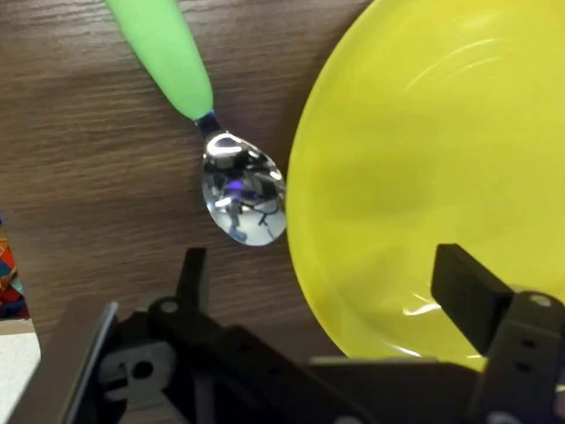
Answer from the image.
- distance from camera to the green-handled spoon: 14.2 cm.
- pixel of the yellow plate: (448, 148)
